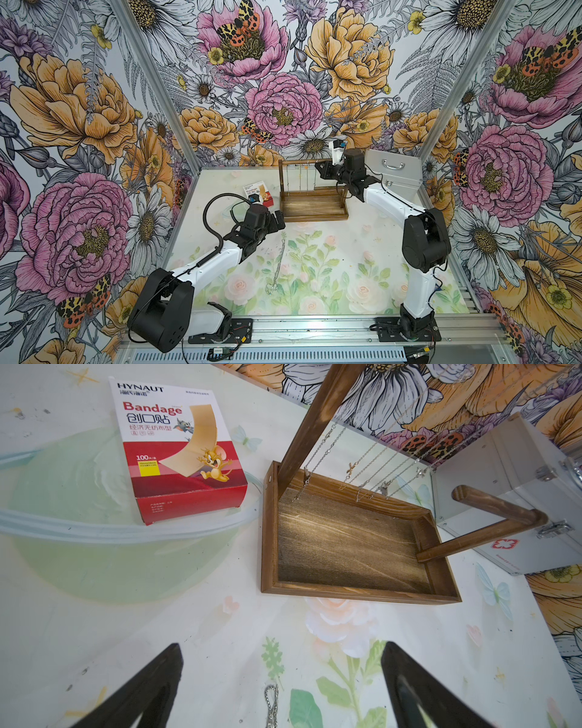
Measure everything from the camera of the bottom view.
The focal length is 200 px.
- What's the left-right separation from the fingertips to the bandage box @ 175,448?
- 107 mm left.
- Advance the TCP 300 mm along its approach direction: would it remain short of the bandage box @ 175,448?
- No.
